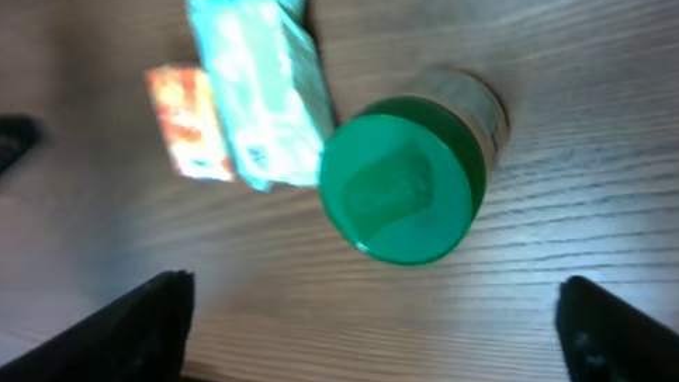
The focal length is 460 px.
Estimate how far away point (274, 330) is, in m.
0.36
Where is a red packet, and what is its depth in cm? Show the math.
Location: (176, 83)
Opposite edges: (173, 66), (205, 179)
Apparent size = sqrt((205 - 173)^2 + (179 - 66)^2) = 117 px
Real size ≈ 7.6 cm
Depth = focal length * real size / apparent size = 460 * 7.6 / 117 = 29.9 cm
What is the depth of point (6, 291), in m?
0.55
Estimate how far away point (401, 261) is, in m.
0.18
